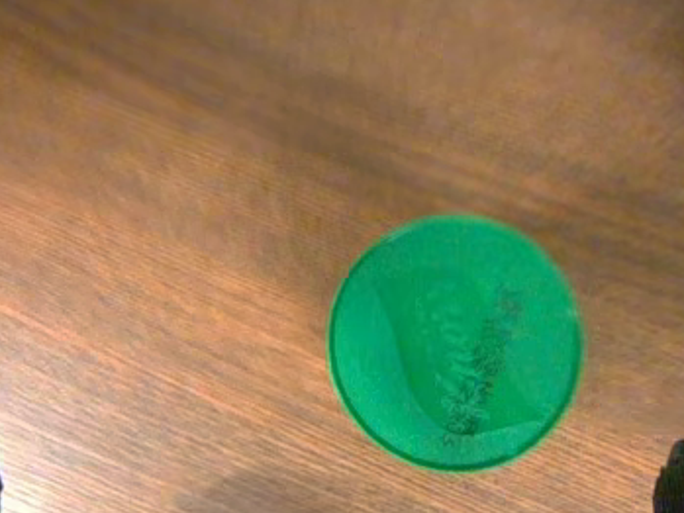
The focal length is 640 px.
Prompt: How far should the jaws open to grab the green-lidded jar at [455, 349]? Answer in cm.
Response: 6.3

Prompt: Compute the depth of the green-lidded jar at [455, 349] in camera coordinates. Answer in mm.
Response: 160

